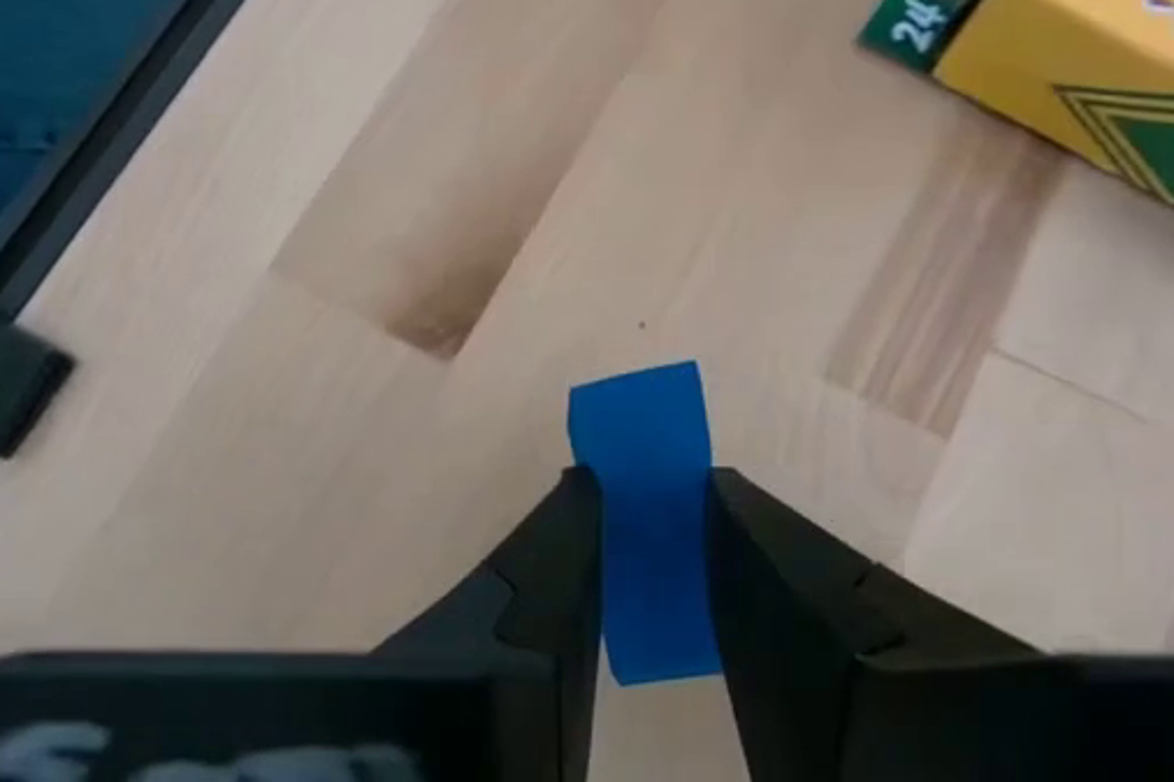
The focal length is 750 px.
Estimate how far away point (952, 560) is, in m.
0.138
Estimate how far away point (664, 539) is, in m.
0.104
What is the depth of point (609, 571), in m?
0.106
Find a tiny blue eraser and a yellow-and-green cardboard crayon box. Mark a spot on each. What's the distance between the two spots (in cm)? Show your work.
Tiny blue eraser: at (641, 430), depth: about 10.4 cm
Yellow-and-green cardboard crayon box: at (1135, 47), depth: about 13.1 cm
Offset across the image: about 11.1 cm
Depth offset = 13.1 - 10.4 = 2.7 cm
Straight-line distance = sqrt(offset across the image^2 + depth offset^2) = sqrt(11.1^2 + 2.7^2) = 11.4 cm
